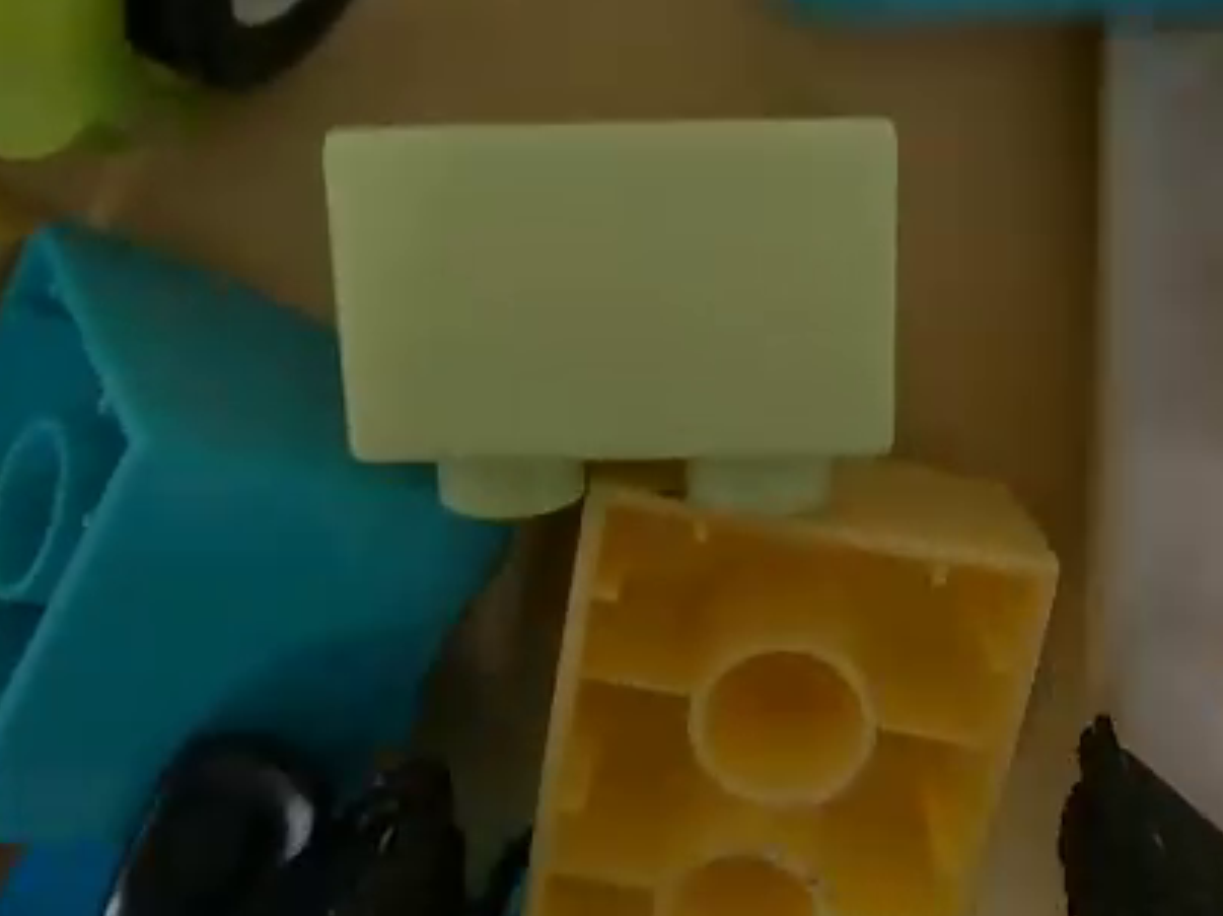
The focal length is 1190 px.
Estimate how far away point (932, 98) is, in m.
0.099
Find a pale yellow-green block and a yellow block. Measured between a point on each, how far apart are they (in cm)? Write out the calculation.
Pale yellow-green block: pixel (613, 293), depth ≈ 6.8 cm
Yellow block: pixel (762, 792), depth ≈ 8.2 cm
Gap across the image ≈ 3.4 cm
Depth gap = 8.2 − 6.8 = 1.4 cm
Distance = √(gap across the image² + depth gap²) = √(3.4² + 1.4²) = 3.7 cm
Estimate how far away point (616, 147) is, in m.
0.066
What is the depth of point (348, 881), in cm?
7.2
